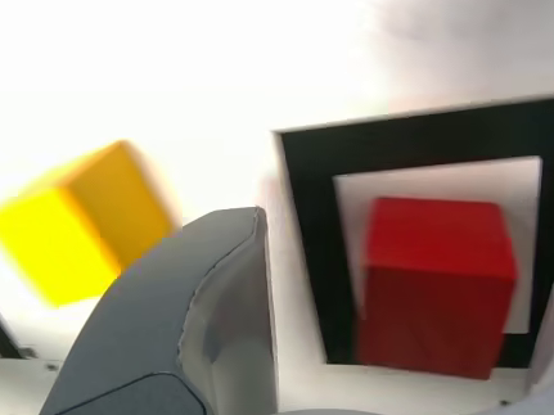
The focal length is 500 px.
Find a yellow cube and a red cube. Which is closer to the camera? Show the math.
Yellow cube: at (80, 225), depth ≈ 15.6 cm
Red cube: at (440, 265), depth ≈ 13.6 cm
Compare the depths: 13.6 < 15.6
Closer: red cube
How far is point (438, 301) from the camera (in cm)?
13.9
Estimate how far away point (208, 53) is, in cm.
15.6
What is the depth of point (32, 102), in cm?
18.3
